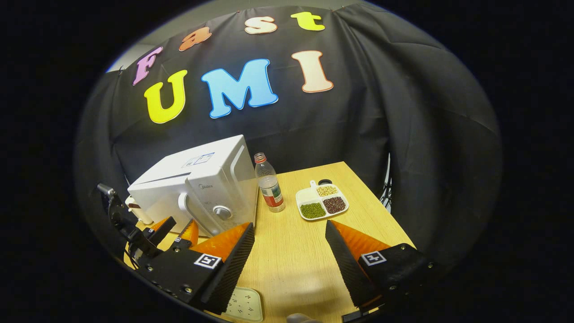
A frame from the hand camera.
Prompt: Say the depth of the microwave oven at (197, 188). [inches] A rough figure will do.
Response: About 10 inches.

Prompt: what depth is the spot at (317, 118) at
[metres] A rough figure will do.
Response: It's 0.65 metres away.

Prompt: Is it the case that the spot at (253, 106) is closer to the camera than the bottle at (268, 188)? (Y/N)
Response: N

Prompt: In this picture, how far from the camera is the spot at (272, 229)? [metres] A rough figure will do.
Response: Somewhere near 0.38 metres.

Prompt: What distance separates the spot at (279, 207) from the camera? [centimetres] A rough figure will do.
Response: Its depth is about 44 centimetres.

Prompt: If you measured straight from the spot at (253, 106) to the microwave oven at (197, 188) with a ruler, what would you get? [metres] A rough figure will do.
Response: Around 0.51 metres.

